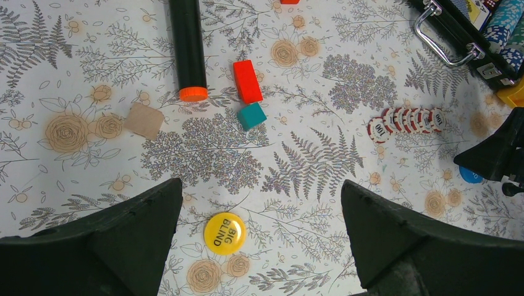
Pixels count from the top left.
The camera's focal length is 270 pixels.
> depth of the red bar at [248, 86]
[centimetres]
around 32.9 cm
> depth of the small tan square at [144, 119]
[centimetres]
around 28.6 cm
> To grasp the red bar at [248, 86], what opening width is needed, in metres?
around 0.026 m
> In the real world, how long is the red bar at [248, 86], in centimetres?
around 5.4 cm
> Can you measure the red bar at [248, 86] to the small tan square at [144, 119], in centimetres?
around 12.6 cm
